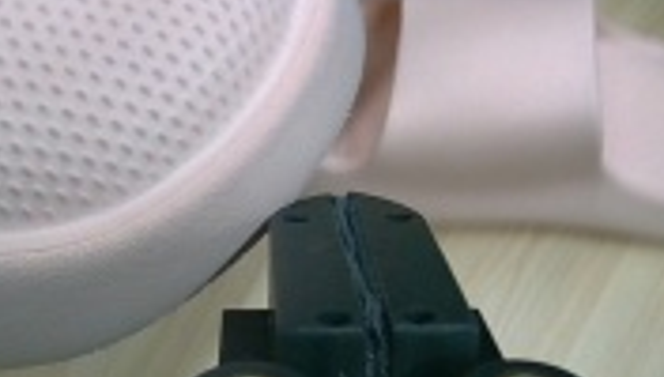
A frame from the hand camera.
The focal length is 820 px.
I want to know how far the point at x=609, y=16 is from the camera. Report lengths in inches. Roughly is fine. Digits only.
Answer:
17
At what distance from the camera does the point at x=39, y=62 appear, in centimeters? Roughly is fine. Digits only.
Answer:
13
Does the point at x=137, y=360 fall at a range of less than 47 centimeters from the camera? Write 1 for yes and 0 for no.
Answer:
1
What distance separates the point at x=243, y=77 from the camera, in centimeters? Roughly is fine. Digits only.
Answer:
15
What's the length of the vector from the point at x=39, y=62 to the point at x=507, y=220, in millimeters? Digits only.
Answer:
254
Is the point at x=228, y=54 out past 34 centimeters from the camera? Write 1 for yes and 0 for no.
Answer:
0
